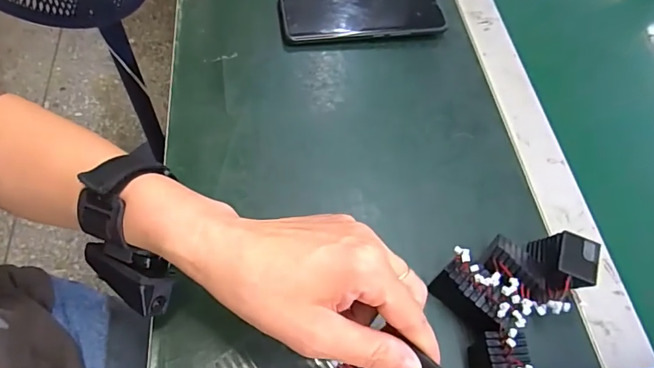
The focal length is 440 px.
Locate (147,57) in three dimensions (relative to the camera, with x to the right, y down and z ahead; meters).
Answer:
(-0.552, -0.387, 1.315)

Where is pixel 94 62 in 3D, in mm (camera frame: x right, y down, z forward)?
(-730, -380, 1327)

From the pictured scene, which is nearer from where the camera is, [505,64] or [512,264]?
[512,264]

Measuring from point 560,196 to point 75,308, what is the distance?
47.0cm

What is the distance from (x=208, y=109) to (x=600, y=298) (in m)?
0.338

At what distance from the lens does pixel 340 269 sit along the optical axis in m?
0.217

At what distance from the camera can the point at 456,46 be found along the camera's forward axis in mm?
460

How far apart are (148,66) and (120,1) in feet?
2.580

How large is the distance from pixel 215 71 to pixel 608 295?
0.367m

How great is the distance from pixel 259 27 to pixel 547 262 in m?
0.327

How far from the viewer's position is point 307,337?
216mm

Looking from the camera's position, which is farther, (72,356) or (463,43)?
(463,43)

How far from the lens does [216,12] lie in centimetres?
45.4

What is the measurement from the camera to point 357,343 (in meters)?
0.225

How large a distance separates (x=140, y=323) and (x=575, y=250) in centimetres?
40.5

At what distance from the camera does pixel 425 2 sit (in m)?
0.474

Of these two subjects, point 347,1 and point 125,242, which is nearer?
point 125,242

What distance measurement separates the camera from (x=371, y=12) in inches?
18.23

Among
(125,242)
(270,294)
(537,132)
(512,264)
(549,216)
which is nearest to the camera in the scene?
(270,294)

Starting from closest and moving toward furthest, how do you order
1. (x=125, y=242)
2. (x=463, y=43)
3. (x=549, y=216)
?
(x=125, y=242) < (x=549, y=216) < (x=463, y=43)

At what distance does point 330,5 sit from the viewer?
46.1cm

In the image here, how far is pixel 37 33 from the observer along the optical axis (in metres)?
1.286

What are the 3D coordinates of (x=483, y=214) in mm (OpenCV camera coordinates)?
(124, 25, 373)
